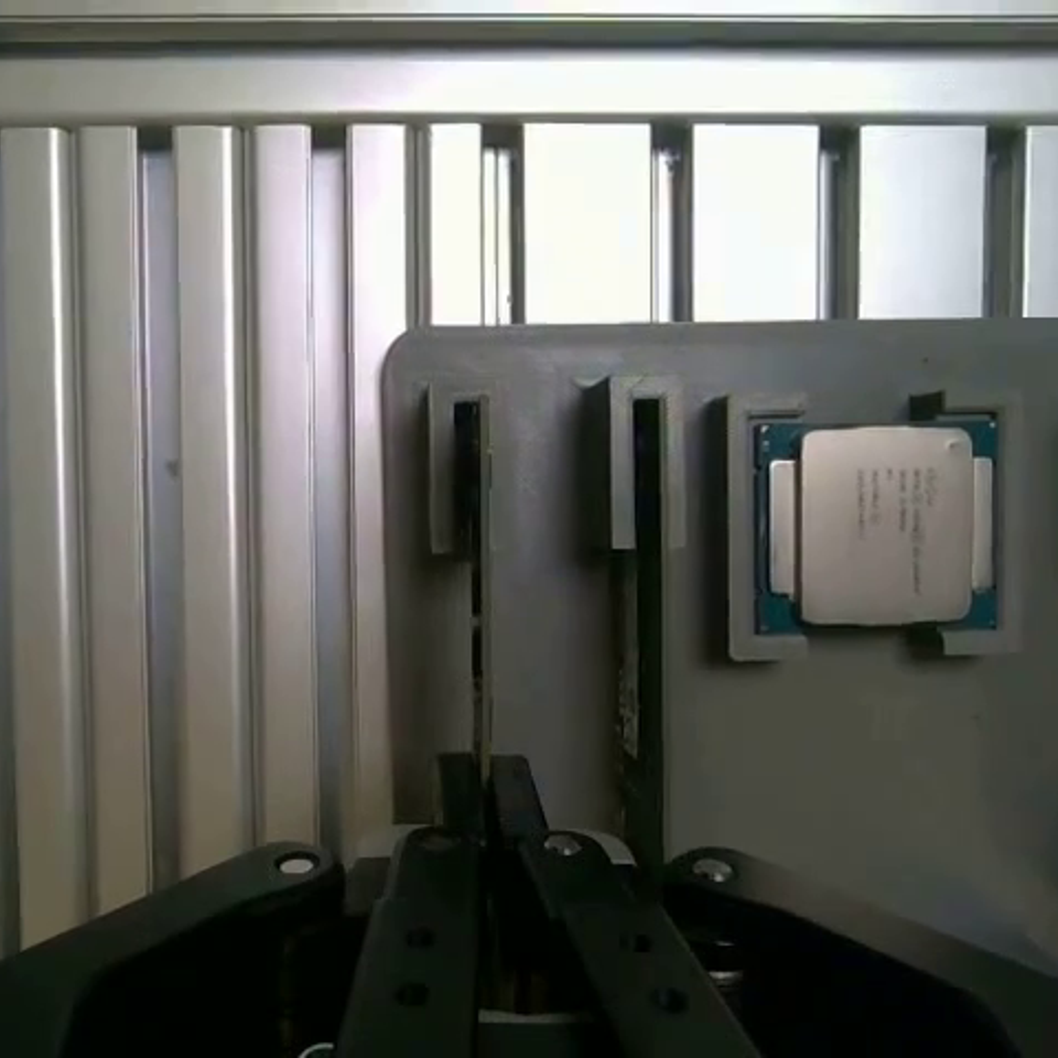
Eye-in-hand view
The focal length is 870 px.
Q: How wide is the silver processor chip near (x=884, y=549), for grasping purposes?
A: 3.7 centimeters
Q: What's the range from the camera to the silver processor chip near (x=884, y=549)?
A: 18.3 centimeters
